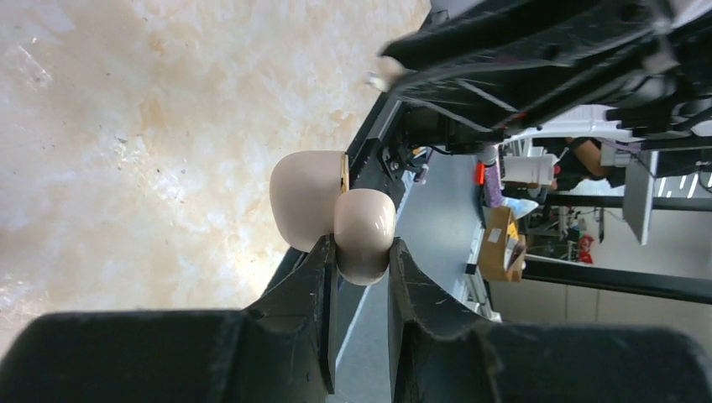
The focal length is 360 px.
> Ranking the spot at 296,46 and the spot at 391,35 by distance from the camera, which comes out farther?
That would be the spot at 391,35.
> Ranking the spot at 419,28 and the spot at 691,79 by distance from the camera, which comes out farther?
That would be the spot at 419,28.
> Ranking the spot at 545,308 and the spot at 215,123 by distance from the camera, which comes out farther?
That would be the spot at 545,308.
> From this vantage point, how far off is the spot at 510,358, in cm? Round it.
Roughly 3 cm.
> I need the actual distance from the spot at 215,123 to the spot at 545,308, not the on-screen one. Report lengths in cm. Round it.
Around 503 cm, point to point.
